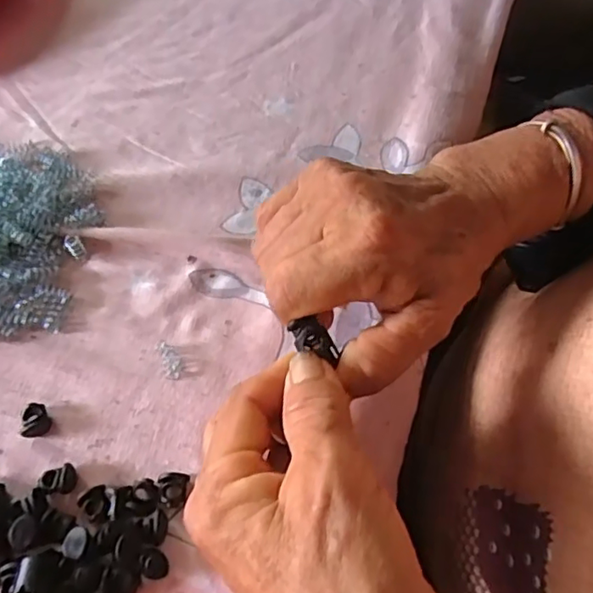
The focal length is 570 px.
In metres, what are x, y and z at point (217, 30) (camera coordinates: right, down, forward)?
(-0.054, -0.186, 0.397)

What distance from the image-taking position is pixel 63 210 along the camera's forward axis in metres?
0.312

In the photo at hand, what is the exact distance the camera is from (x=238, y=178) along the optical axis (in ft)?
1.074

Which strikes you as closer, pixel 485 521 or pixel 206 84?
pixel 485 521

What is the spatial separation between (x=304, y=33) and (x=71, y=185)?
0.631 ft

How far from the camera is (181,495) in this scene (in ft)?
0.792

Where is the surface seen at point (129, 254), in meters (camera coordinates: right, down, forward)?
(-0.088, -0.023, 0.307)

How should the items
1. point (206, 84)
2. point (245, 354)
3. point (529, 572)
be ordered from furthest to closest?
point (206, 84) > point (245, 354) > point (529, 572)

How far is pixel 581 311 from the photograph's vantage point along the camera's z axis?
0.810 ft

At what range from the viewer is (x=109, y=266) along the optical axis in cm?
30.3

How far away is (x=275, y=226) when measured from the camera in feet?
0.812

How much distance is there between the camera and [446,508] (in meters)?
0.268

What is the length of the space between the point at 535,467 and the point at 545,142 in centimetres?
14.6

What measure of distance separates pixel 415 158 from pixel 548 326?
0.415ft

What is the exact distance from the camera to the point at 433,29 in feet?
1.299

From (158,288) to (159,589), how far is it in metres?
0.137

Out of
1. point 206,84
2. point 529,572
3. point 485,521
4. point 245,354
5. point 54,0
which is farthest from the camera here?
point 54,0

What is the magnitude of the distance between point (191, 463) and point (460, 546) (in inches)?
4.92

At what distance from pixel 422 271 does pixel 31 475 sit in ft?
0.613

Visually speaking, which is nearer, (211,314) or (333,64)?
(211,314)

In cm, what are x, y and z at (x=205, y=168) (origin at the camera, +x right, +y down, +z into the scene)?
(-5.2, -7.5, 33.1)

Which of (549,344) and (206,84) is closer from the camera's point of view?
(549,344)

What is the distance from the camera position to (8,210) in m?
0.305
